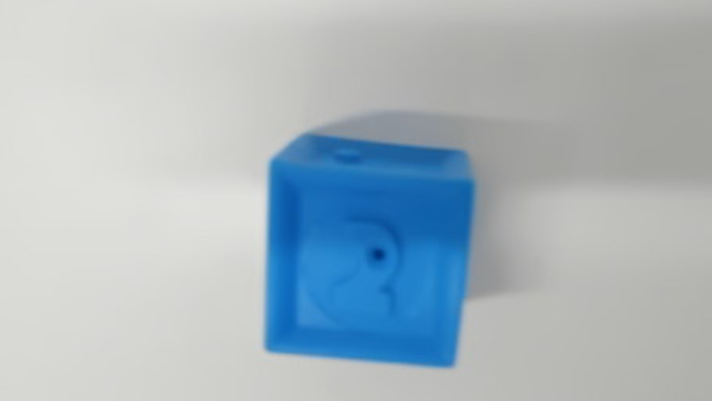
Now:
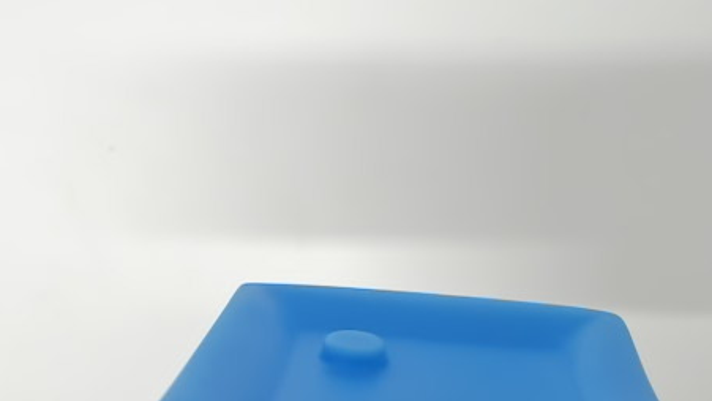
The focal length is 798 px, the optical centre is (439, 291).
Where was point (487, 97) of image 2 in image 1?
[614, 87]
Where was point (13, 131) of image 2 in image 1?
[216, 122]
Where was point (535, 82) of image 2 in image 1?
[655, 75]
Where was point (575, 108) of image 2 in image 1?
[688, 96]
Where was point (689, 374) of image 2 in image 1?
out of view
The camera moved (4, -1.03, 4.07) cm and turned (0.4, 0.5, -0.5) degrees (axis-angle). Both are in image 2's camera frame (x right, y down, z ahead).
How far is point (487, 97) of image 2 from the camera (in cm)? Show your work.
Same point in image 1: (614, 87)
Lens distortion: small
Corrected for the turn = (614, 87) rotated by (-0.4, -0.5, 0.5) degrees = (608, 95)
Shift in x = 608 − 487 = 121 px
Pixels from centre = 608 − 439 = 169 px
Depth = (focal length × move right − pixels from centre × move ahead) ÷ shift = (798 × 4 − 169 × 4.07) ÷ 121 = (3192 − 687.83) ÷ 121 = 2504.17 ÷ 121 = 20.7 cm
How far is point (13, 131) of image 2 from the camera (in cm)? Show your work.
Same point in image 1: (216, 122)
Lens distortion: small
Corrected for the turn = (216, 122) rotated by (-0.4, -0.5, 0.5) degrees = (210, 125)
Shift in x = 210 − 13 = 197 px
Pixels from centre = 210 − 439 = -229 px
Depth = (focal length × move right − pixels from centre × move ahead) ÷ shift = (798 × 4 − (-229) × 4.07) ÷ 197 = (3192 − (-932.03)) ÷ 197 = 4124.03 ÷ 197 = 20.9 cm
